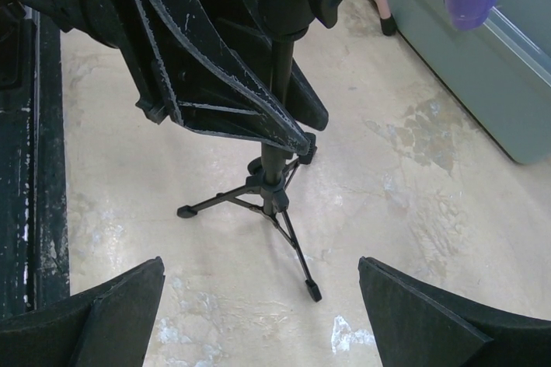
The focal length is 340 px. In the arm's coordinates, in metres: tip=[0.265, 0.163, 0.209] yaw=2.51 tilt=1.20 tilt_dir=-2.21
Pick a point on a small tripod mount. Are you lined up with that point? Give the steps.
Small tripod mount: pixel (273, 197)
Where the gripper would land if lowered vertically: (259, 314)
Offset right in the image ≈ 0.011 m
Offset up in the image ≈ 0.083 m
Image right, in the arm's axes = (cos(yaw), sin(yaw)) = (cos(2.51), sin(2.51)) = (-0.807, 0.590)
Image up, in the arm's axes = (-sin(yaw), cos(yaw)) = (-0.590, -0.807)
Move = offset right * image right + offset up * image up = 0.011 * (-0.807, 0.590) + 0.083 * (-0.590, -0.807) = (-0.058, -0.060) m
Goal = tip + move = (0.265, 0.163) + (-0.058, -0.060) = (0.207, 0.103) m
Length of the move = sqrt((-0.058)^2 + (-0.060)^2) = 0.083 m
Lined up (within 0.02 m)? 0.083 >= 0.02, so no
